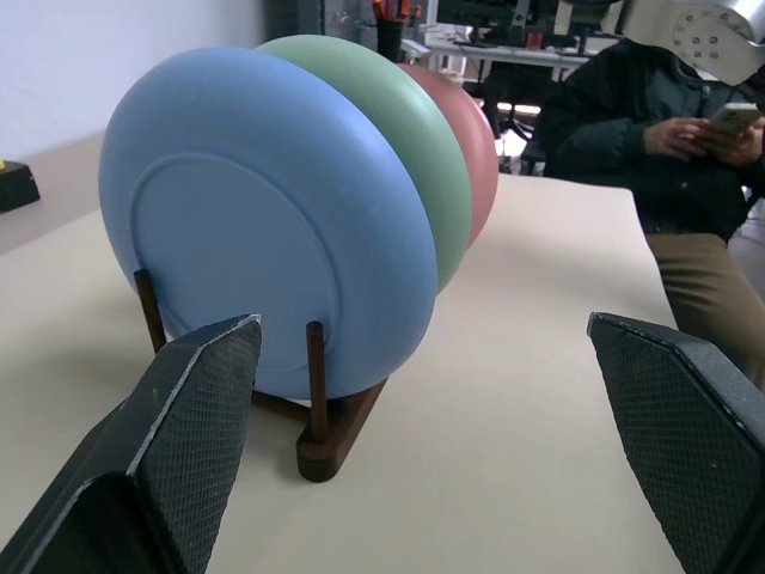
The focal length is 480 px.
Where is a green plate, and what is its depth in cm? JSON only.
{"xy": [404, 114], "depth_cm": 23.8}
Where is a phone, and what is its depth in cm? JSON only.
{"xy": [732, 118], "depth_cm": 90.2}
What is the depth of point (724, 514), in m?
0.063
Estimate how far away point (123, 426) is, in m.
0.061
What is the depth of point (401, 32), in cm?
121.1
